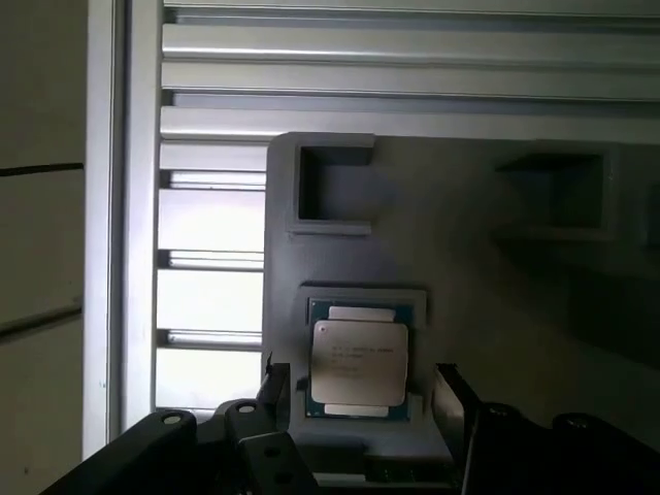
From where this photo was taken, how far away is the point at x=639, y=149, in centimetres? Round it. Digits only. 19
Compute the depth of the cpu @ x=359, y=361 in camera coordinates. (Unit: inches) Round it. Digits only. 7
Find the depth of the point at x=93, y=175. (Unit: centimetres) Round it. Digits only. 20
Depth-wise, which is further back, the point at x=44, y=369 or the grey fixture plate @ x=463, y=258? point at x=44, y=369
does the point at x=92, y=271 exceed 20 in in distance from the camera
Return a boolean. false
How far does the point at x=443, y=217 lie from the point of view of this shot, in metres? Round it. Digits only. 0.19
